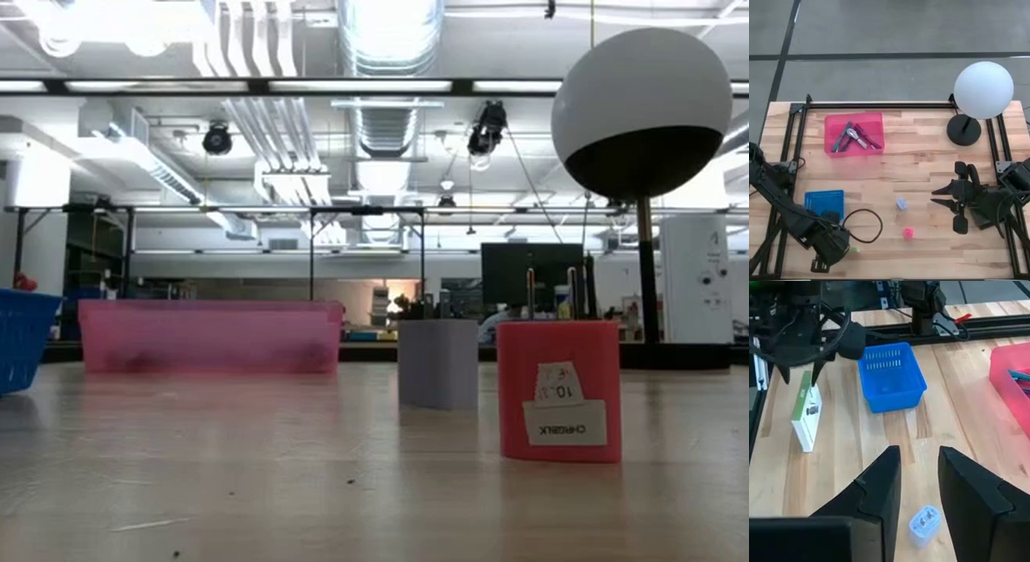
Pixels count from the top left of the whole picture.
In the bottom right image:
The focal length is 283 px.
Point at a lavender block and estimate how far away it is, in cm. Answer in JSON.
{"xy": [924, 523], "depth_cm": 35.8}
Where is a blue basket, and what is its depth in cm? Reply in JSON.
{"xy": [893, 375], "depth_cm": 61.6}
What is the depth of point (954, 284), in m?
2.816
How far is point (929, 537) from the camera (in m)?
0.366
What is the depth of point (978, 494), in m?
0.069
